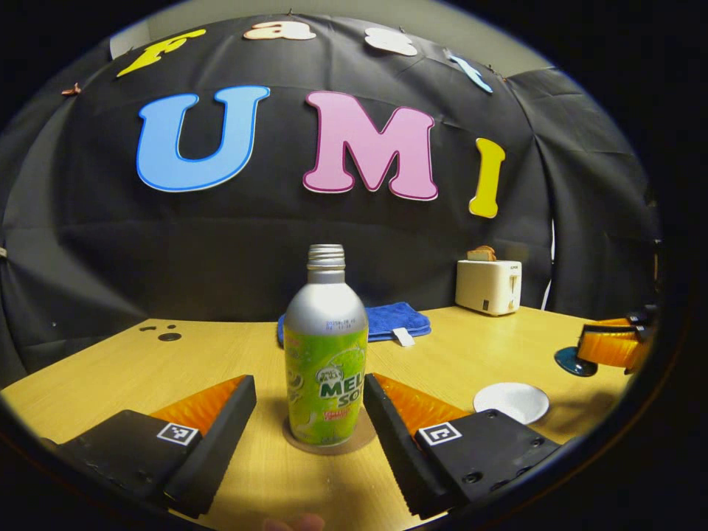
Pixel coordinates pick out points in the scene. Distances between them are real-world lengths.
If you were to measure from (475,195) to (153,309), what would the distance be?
0.987 m

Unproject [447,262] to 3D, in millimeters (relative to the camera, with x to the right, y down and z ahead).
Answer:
(283, -12, 673)

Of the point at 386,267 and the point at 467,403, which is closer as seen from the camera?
the point at 467,403

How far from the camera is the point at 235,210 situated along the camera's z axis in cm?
42.9

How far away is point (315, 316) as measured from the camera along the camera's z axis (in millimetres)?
147

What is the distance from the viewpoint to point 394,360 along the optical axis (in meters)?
0.366

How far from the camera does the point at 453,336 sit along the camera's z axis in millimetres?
467

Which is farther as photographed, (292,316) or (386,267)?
(386,267)

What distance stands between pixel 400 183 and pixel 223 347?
0.565 meters

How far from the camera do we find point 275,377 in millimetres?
294

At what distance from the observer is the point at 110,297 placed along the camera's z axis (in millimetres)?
347

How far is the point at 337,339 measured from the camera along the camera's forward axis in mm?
145

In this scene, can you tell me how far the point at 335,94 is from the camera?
1.384 ft

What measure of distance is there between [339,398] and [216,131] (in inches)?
21.81

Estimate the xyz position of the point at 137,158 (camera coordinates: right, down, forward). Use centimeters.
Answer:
(-45.2, -28.1, 29.6)

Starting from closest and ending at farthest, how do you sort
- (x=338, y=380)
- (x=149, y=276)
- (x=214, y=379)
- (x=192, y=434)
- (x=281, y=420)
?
(x=192, y=434), (x=338, y=380), (x=281, y=420), (x=214, y=379), (x=149, y=276)

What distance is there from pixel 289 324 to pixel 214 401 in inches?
3.07

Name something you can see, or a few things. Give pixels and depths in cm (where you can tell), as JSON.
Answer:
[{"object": "bottle", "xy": [327, 354], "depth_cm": 14.3}, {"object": "round brown coaster", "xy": [366, 438], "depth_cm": 16.7}, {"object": "white teacup", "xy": [511, 401]}]
